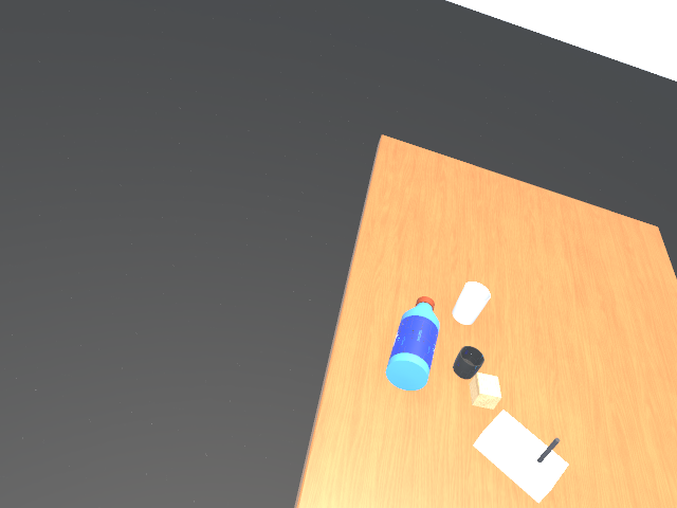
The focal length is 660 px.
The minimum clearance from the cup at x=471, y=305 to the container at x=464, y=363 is 8.1 cm.
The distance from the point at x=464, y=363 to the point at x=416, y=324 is 9.6 cm.
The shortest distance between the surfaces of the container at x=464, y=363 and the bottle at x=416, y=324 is 3.9 cm.
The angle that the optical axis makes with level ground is 40 degrees.
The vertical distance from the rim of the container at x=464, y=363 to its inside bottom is 2.8 cm.
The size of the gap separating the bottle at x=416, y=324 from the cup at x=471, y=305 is 5.1 cm.
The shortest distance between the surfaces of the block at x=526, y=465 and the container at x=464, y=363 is 7.7 cm.
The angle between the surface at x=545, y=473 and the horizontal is 0 degrees.
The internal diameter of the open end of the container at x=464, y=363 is 3.7 cm.
